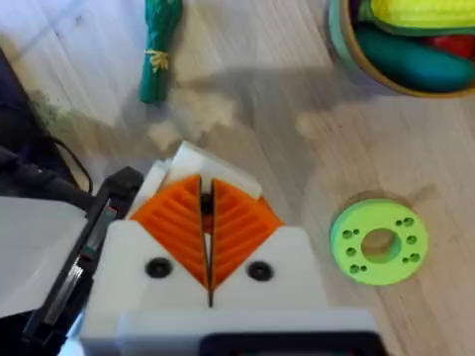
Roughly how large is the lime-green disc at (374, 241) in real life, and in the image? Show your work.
Physical size ≈ 9.0 cm
Opposite edges: (331, 241), (427, 241)
Size in pixels = 427 - 331 = 96 px
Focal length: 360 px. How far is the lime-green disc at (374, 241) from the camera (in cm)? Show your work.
Depth = focal length × physical size / size in pixels = 360 × 9.0 / 96 = 33.8 cm
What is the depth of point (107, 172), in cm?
38.7
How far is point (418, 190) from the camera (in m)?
0.356
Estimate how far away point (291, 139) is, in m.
0.358
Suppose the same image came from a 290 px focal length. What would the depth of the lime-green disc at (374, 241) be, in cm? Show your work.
Depth = focal length × physical size / size in pixels = 290 × 9.0 / 96 = 27.2 cm
